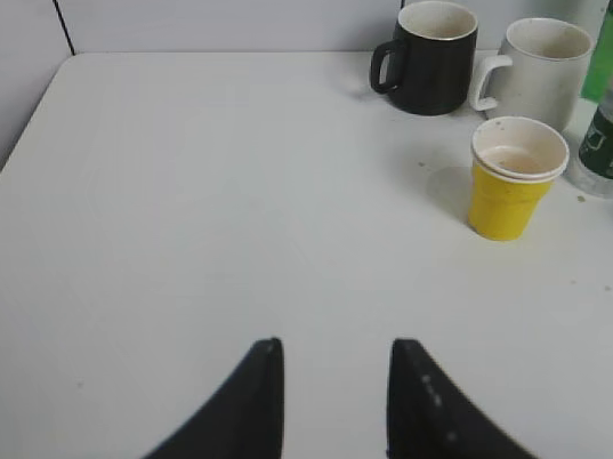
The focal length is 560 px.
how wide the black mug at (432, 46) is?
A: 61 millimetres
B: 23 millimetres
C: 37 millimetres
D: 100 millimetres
D

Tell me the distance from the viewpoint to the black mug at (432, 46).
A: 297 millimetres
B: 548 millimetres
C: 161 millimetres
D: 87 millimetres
B

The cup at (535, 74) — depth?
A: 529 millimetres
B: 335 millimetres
A

